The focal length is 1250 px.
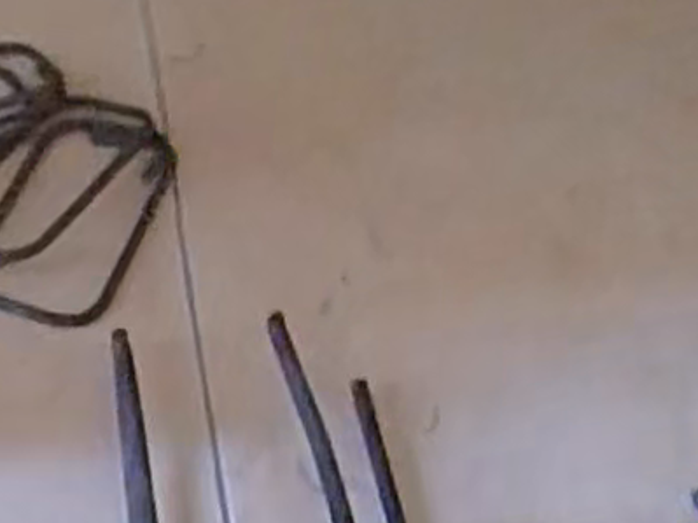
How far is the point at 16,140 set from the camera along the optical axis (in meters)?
0.696

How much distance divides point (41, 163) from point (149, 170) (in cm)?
6.0

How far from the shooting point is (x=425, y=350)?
25.26 inches

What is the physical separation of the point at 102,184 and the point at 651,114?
0.365 metres

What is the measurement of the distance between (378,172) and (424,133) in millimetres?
39

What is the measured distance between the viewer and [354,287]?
0.660 metres

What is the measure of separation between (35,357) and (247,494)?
0.422 ft

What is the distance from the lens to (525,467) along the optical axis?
60.5cm

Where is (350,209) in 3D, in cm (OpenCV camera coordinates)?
(0.1, -2.9, 68.6)

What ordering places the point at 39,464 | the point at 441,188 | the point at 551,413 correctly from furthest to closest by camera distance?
the point at 441,188
the point at 551,413
the point at 39,464

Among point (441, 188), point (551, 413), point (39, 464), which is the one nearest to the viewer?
point (39, 464)

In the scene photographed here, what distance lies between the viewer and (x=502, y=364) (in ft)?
2.112

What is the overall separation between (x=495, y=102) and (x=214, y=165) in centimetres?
17.5

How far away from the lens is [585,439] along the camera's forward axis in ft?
2.031

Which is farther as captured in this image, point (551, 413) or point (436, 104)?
point (436, 104)

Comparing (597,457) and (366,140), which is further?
(366,140)

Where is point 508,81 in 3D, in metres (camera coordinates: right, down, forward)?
(0.096, -0.109, 0.762)

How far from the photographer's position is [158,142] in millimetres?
700

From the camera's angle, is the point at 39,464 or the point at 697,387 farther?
the point at 697,387

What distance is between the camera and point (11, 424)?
583mm

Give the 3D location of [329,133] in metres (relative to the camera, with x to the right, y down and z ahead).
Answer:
(-0.011, -0.073, 0.714)

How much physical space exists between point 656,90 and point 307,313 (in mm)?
327

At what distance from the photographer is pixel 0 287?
0.626 m
